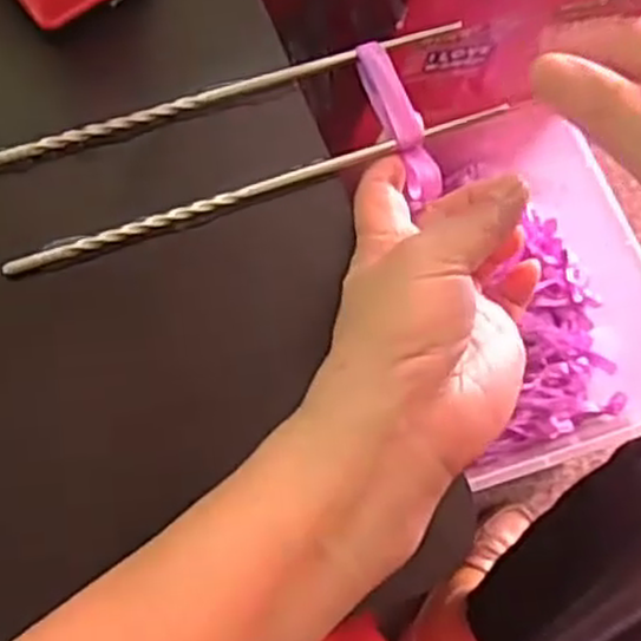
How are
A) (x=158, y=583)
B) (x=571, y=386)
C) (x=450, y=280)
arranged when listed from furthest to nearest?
(x=571, y=386) → (x=450, y=280) → (x=158, y=583)

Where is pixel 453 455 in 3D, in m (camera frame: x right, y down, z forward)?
(0.043, 0.045, 0.300)

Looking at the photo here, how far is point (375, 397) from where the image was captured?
0.939ft

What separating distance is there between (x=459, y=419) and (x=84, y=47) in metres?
0.238

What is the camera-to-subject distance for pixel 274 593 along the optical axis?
0.899ft

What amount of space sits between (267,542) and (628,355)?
630 mm

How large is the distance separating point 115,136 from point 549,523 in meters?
0.584

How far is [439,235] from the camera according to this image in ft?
1.033

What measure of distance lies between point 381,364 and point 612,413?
601 millimetres

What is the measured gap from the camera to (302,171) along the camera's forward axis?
36.2cm

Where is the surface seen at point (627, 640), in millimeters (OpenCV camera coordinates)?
(180, 191, 554)

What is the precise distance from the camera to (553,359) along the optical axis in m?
0.800

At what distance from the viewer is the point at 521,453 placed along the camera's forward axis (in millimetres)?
800

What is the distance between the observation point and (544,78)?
300 mm

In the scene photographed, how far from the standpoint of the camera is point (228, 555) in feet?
0.886

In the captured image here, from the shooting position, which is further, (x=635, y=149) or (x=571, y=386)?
(x=571, y=386)

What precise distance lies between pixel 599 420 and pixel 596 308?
0.344 ft

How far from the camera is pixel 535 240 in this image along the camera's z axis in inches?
33.38

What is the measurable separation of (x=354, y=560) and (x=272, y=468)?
0.039m

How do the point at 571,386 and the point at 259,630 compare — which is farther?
the point at 571,386

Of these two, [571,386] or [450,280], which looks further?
[571,386]

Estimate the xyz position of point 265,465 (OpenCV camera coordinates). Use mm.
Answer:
(-20, 49, 291)

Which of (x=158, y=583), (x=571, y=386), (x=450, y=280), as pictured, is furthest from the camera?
(x=571, y=386)
